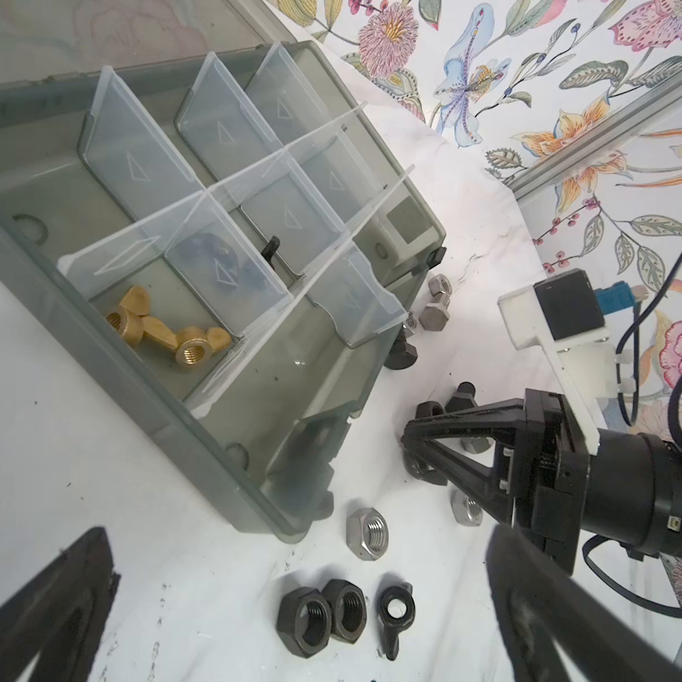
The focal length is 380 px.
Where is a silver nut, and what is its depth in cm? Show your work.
Position in the image: (365, 527)
Opposite edges: (346, 534), (388, 534)
Apparent size = 388 - 346 = 42 px
Real size ≈ 2.6 cm
Distance from the camera = focal length · real size / apparent size = 380 · 2.6 / 42 = 23.5 cm
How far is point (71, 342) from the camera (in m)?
0.157
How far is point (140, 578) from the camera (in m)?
0.157
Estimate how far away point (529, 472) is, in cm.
22.8
